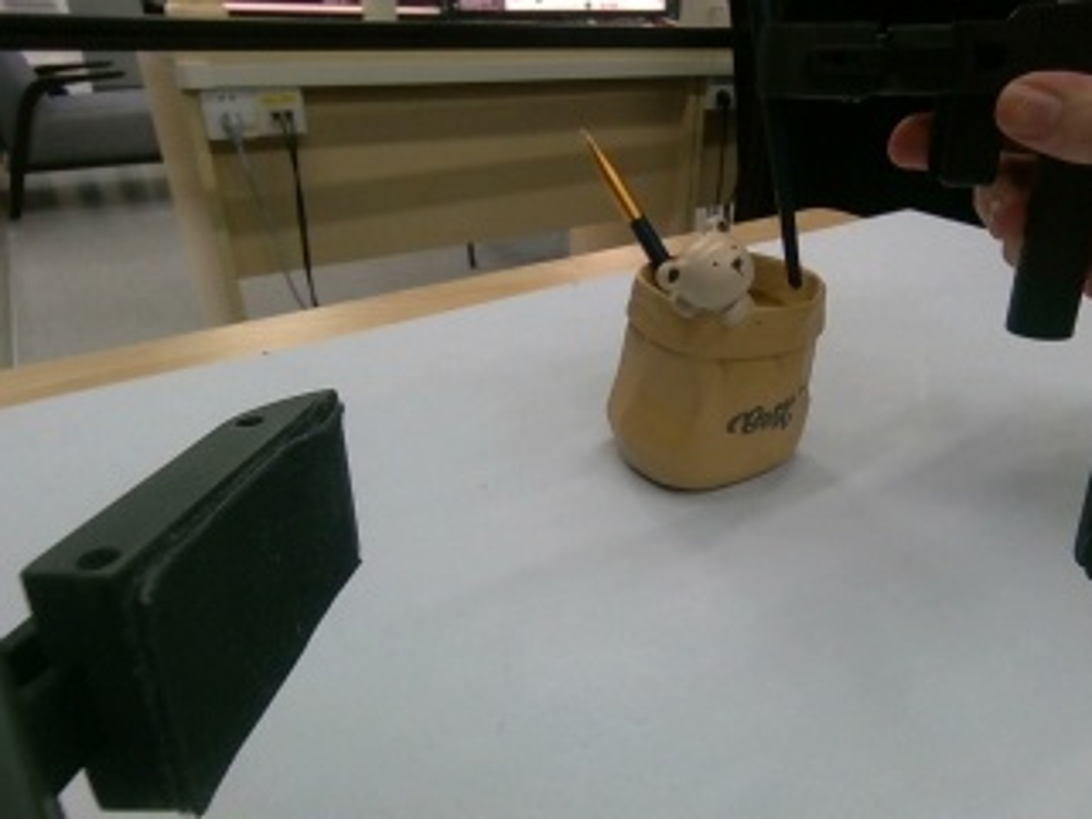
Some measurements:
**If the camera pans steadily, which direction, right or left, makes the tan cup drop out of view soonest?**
left

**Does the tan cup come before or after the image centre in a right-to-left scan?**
before

